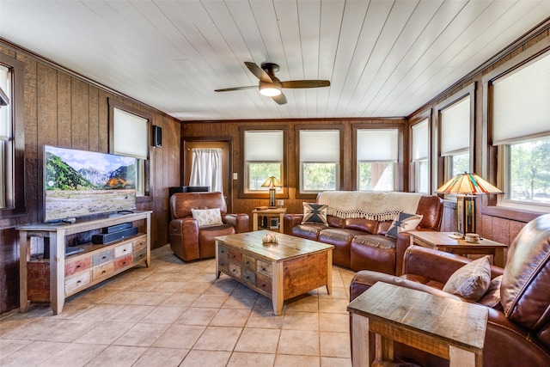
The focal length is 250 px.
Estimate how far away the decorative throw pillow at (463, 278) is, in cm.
134.3
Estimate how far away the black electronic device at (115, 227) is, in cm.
298.0
